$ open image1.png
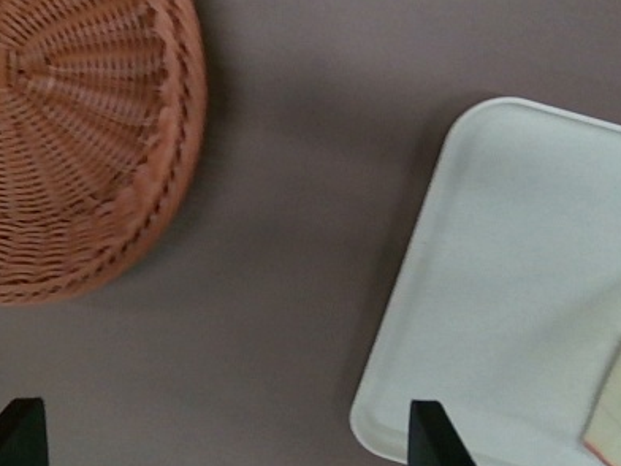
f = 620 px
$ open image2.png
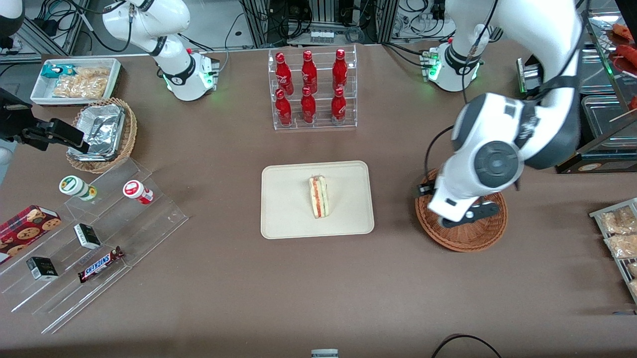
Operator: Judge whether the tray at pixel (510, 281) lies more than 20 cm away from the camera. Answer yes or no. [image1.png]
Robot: yes
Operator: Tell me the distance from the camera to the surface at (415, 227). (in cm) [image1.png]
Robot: 39.1 cm
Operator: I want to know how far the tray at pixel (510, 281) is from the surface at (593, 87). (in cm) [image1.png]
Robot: 12.6 cm
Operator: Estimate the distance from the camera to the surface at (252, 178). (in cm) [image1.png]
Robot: 39.2 cm
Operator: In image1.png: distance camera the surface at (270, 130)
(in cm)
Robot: 37.9 cm
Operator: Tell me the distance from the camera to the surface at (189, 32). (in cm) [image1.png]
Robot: 30.4 cm
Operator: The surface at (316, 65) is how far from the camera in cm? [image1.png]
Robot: 36.1 cm
